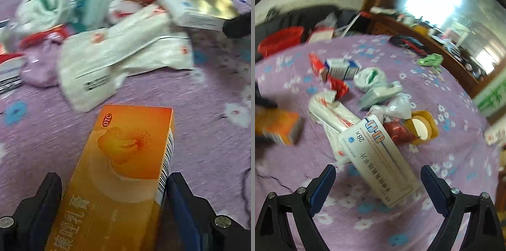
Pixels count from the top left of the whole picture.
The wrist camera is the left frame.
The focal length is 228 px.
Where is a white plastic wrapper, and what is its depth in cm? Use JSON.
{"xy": [119, 54], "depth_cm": 15.2}
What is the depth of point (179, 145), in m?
0.154
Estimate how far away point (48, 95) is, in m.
0.186
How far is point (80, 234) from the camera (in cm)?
8.8
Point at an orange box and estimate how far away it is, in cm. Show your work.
Pixel: (119, 190)
Opposite edges: (71, 175), (162, 204)
Size in pixels = √((162 − 71)² + (204 − 175)²) = 96 px
True size ≈ 4.6 cm
Depth = focal length × true size ÷ size in pixels = 228 × 4.6 ÷ 96 = 10.9 cm
